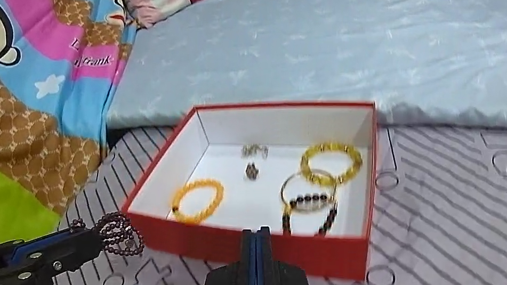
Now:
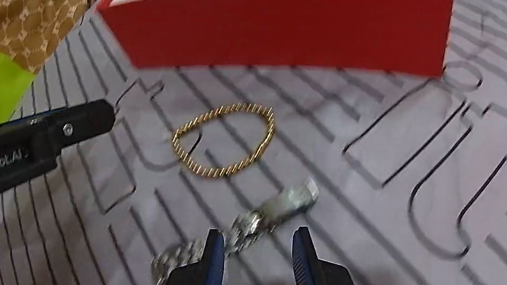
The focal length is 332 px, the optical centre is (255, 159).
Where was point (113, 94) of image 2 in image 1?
[132, 267]
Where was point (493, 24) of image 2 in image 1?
[419, 223]
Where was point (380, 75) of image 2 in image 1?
[321, 280]
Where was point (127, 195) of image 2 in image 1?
out of view
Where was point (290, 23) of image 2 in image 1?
hidden
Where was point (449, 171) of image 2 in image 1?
out of view
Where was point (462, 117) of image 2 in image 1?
out of view
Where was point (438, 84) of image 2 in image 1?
out of view
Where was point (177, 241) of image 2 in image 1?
out of view
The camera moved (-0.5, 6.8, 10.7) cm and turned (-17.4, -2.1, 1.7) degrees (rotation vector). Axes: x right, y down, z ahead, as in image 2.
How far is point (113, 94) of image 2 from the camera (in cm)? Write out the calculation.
Same point in image 1: (132, 267)
Lens distortion: too large to triangulate
Depth by eye ≈ 24.6 cm
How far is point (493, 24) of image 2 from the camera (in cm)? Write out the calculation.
Same point in image 1: (419, 223)
Lens distortion: too large to triangulate
Depth by eye ≈ 18.2 cm
